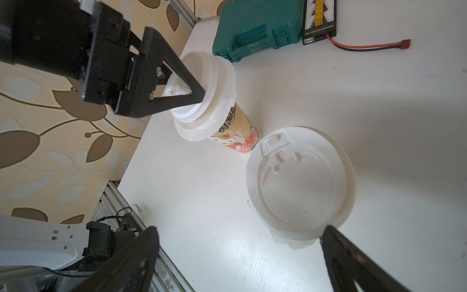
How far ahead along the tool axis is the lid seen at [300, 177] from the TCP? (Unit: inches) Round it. 2 in
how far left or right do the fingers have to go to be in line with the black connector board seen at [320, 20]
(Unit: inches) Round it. 7 in right
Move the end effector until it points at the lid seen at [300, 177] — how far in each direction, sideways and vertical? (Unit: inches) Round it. 2 in right; 0 in up
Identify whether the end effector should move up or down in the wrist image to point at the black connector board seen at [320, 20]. up
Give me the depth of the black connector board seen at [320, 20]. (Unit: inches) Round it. 14 in
